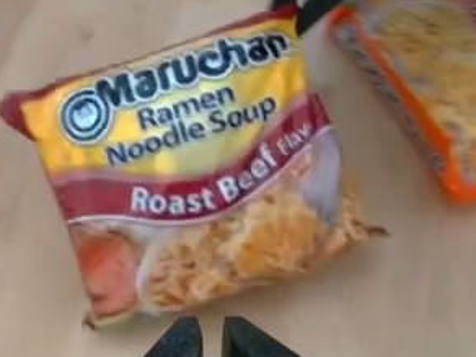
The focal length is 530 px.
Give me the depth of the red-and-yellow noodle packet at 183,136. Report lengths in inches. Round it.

8 inches

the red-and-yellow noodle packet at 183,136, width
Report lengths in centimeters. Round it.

11 centimeters

